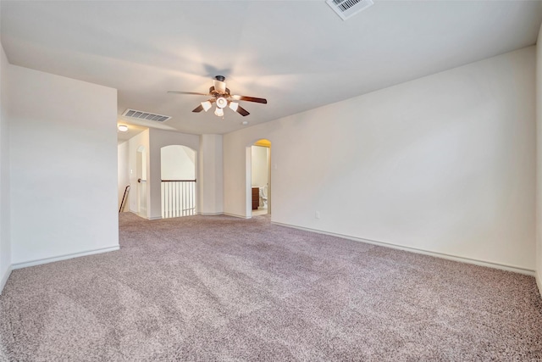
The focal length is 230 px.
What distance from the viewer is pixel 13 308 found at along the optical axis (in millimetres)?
1883

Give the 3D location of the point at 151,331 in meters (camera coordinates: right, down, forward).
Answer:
(-0.85, 1.07, 1.60)

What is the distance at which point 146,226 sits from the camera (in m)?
5.14

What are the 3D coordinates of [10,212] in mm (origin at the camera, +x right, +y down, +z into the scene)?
(-3087, 372, 2676)

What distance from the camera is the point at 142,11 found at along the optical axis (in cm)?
188

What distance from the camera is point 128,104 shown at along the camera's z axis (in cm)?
412

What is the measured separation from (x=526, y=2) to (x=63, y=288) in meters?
4.85

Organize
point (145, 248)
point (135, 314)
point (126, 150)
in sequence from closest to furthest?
point (135, 314)
point (145, 248)
point (126, 150)

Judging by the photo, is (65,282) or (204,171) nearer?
(65,282)

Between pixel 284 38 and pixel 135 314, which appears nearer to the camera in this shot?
pixel 135 314

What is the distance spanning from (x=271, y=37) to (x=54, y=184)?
10.9 feet

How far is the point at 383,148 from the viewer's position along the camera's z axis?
11.7 feet

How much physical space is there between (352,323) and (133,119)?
5.59 meters

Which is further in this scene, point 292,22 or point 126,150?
point 126,150

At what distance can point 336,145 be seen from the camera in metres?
4.17

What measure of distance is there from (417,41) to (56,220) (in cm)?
485

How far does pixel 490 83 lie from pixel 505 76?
125 mm

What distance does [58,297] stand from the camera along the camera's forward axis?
81.9 inches

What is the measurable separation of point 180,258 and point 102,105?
255 centimetres

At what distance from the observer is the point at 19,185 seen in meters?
2.76

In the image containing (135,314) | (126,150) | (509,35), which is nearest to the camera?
(135,314)

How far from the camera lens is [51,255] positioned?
2.96 m

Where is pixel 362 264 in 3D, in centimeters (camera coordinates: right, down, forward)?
(116, 106, 287)
